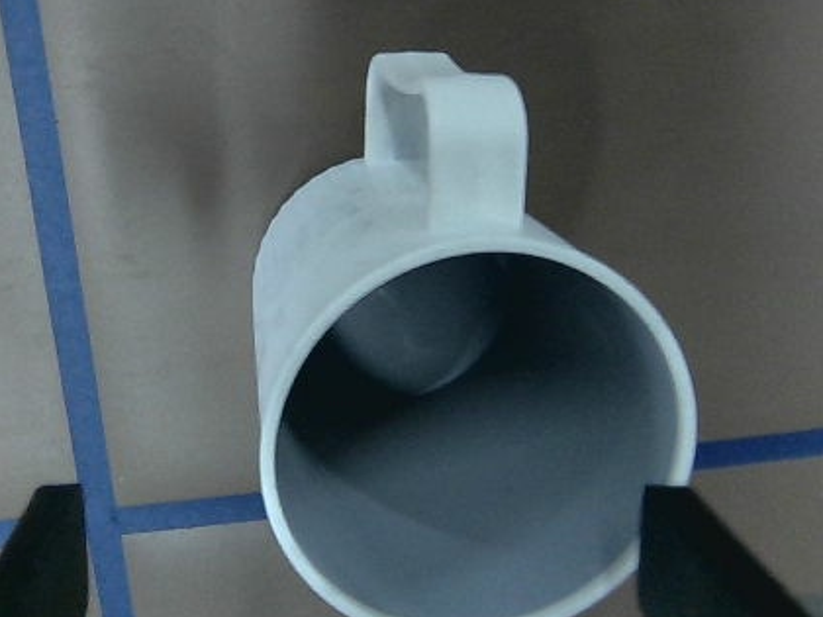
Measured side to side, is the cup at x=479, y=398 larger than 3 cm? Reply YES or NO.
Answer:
YES.
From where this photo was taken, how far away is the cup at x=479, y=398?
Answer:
255 mm.
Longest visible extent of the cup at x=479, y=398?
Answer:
123 mm.
